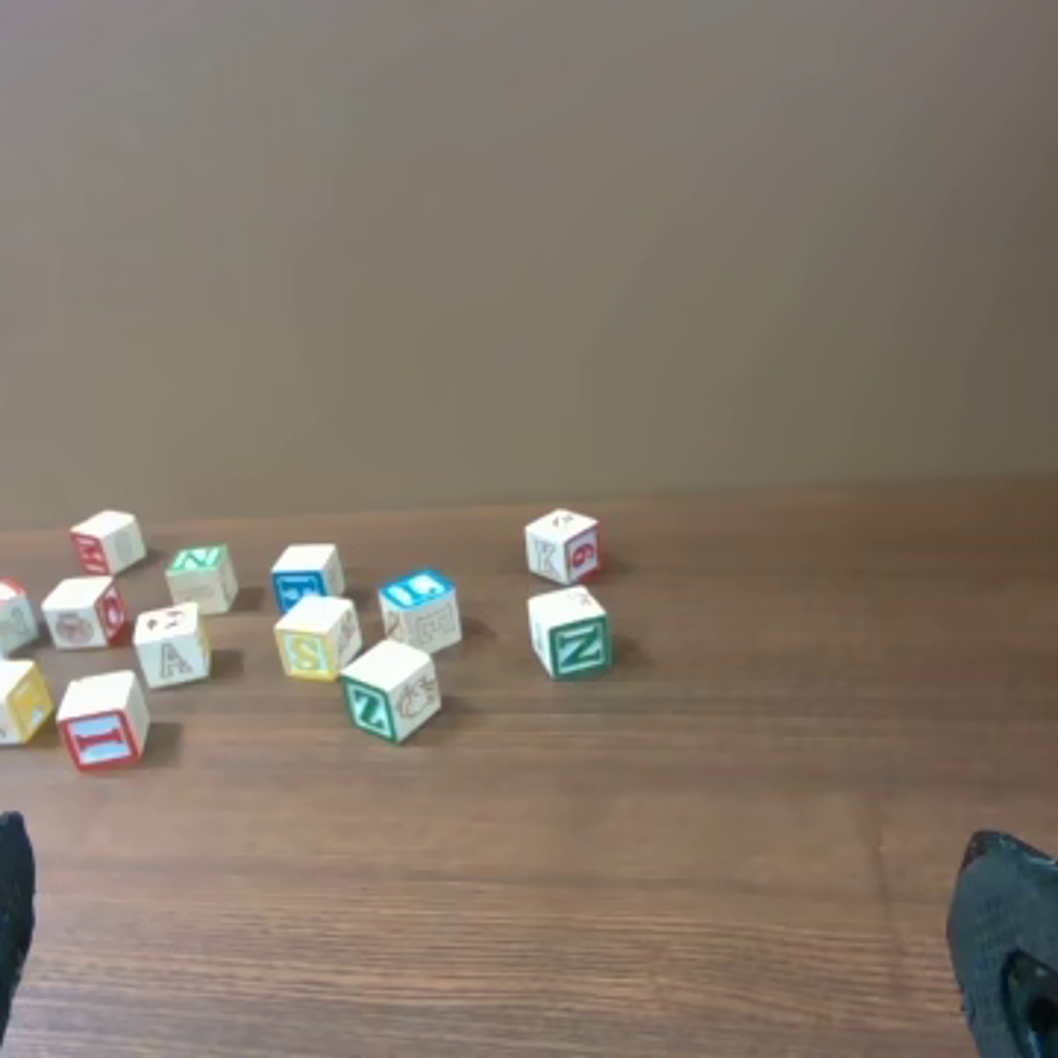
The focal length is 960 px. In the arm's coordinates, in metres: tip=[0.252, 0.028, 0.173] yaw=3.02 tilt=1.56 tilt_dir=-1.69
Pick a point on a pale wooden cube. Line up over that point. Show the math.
Pale wooden cube: at (315, 633)
Spot straight below the gripper: below the picture
Error right in the picture ≈ -0.105 m
Error up in the picture ≈ 0.325 m
Picture right, in the arm's axes = (cos(yaw), sin(yaw)) = (cos(3.02), sin(3.02)) = (-0.993, 0.121)
Picture up, in the arm's axes = (-sin(yaw), cos(yaw)) = (-0.121, -0.993)
Move = error right · picture right + error up · picture up = -0.105 · (-0.993, 0.121) + 0.325 · (-0.121, -0.993) = (0.065, -0.335) m
Goal = tip + move = (0.252, 0.028) + (0.065, -0.335) = (0.317, -0.307) m
Distance to move = √(0.065² + (-0.335)²) = 0.341 m
Lined up already (within 0.02 m)? 0.341 ≥ 0.02, so no
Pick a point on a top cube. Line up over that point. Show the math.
Top cube: at (565, 533)
Spot straight below the gripper: below the picture
Error right in the picture ≈ 0.021 m
Error up in the picture ≈ 0.400 m
Picture right, in the arm's axes = (cos(yaw), sin(yaw)) = (cos(3.02), sin(3.02)) = (-0.993, 0.121)
Picture up, in the arm's axes = (-sin(yaw), cos(yaw)) = (-0.121, -0.993)
Move = error right · picture right + error up · picture up = 0.021 · (-0.993, 0.121) + 0.400 · (-0.121, -0.993) = (-0.069, -0.395) m
Goal = tip + move = (0.252, 0.028) + (-0.069, -0.395) = (0.183, -0.367) m
Distance to move = √((-0.069)² + (-0.395)²) = 0.401 m
Lined up already (within 0.02 m)? 0.401 ≥ 0.02, so no
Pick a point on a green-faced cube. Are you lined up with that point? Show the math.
Green-faced cube: at (571, 636)
Spot straight below the gripper: below the picture
Error right in the picture ≈ 0.016 m
Error up in the picture ≈ 0.310 m
Picture right, in the arm's axes = (cos(yaw), sin(yaw)) = (cos(3.02), sin(3.02)) = (-0.993, 0.121)
Picture up, in the arm's axes = (-sin(yaw), cos(yaw)) = (-0.121, -0.993)
Move = error right · picture right + error up · picture up = 0.016 · (-0.993, 0.121) + 0.310 · (-0.121, -0.993) = (-0.053, -0.306) m
Goal = tip + move = (0.252, 0.028) + (-0.053, -0.306) = (0.199, -0.278) m
Distance to move = √((-0.053)² + (-0.306)²) = 0.311 m
Lined up (within 0.02 m)? 0.311 ≥ 0.02, so no
